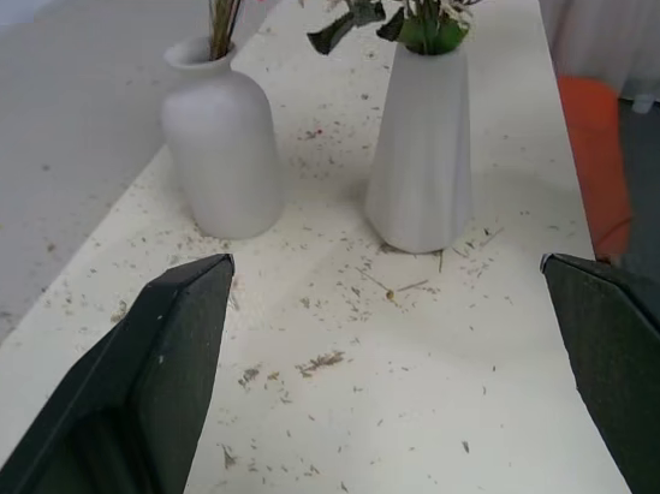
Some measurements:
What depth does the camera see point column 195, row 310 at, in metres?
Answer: I'd say 0.081 m.
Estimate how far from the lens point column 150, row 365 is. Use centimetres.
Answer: It's 6.5 cm away.
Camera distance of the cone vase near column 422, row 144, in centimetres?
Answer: It's 28.7 cm away.
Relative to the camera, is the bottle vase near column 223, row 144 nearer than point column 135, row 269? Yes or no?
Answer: Yes.
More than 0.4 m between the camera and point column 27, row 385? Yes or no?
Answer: No.
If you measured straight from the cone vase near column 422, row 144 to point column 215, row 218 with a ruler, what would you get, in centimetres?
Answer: They're about 16.2 cm apart.
